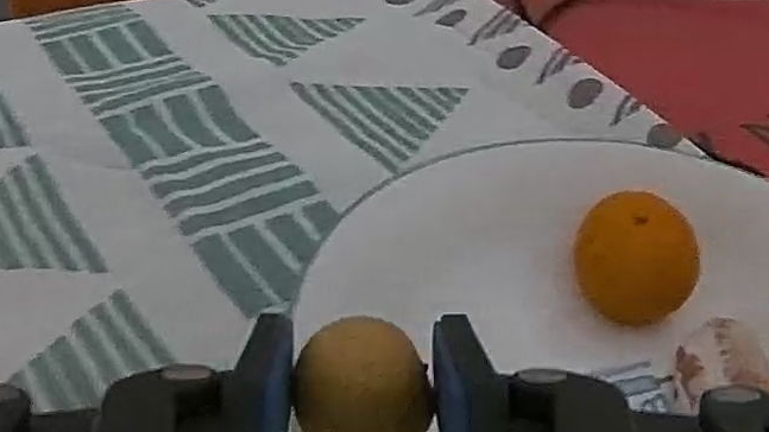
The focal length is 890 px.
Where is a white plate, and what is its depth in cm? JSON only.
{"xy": [473, 189], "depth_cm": 28.4}
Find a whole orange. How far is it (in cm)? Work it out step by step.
Position in the image: (634, 256)
Endpoints: (635, 191), (635, 328)
Span in pixels = 328 - 191 = 137 px
Actual span: about 4.3 cm
Distance from the camera = focal length * actual span / span in pixels = 890 * 4.3 / 137 = 27.9 cm
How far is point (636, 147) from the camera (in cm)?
30.3
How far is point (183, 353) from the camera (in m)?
0.247
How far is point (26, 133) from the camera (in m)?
0.336
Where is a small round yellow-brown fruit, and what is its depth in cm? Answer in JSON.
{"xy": [360, 391], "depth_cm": 12.7}
